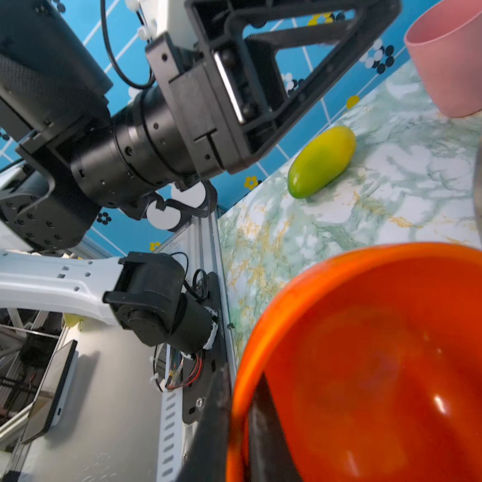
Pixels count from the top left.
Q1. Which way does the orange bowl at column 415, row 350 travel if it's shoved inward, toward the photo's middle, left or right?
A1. left

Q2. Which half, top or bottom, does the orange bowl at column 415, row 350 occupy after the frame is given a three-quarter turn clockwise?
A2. top

